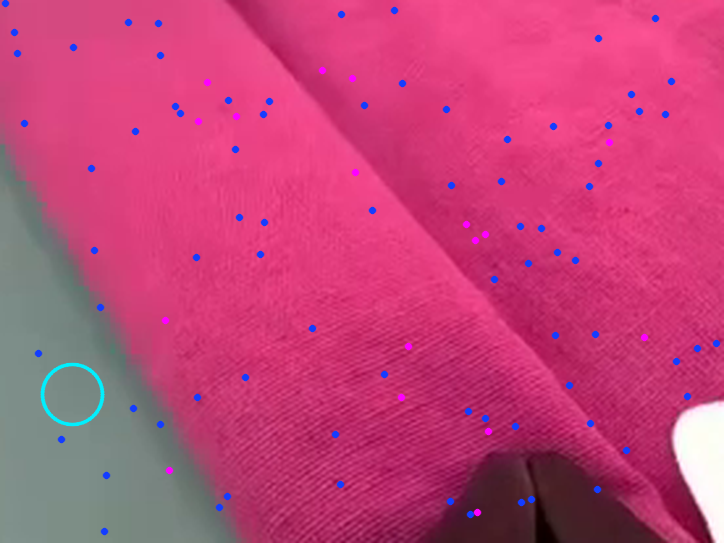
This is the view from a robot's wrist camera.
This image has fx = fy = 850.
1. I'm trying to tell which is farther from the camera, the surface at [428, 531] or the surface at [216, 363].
the surface at [216, 363]
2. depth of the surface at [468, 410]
4.5 in
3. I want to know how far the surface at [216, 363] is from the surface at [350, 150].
1.7 in
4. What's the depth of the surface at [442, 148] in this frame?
5.9 in
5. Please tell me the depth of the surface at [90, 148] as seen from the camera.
6.1 in
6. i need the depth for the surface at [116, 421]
5.4 in
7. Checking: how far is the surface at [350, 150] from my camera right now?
5.7 in
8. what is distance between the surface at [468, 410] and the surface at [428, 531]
0.7 in
